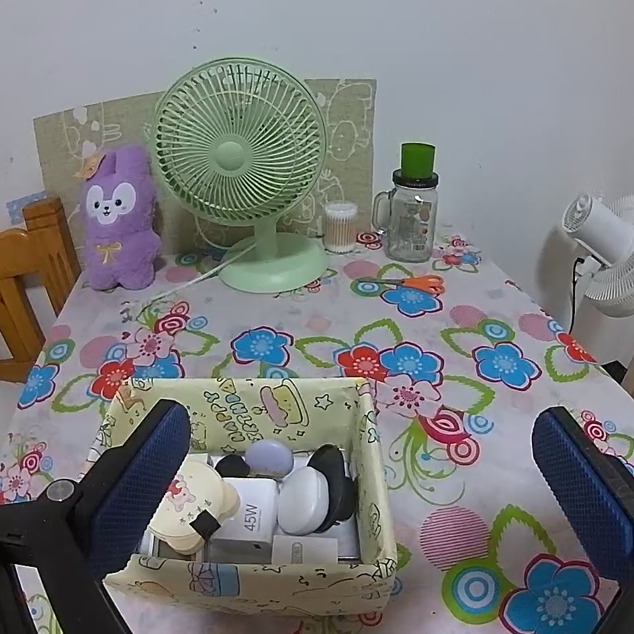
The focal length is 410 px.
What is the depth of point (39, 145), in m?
0.512
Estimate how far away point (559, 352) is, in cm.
47.3
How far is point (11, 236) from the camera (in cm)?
52.6
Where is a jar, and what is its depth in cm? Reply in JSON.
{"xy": [413, 219], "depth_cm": 63.5}
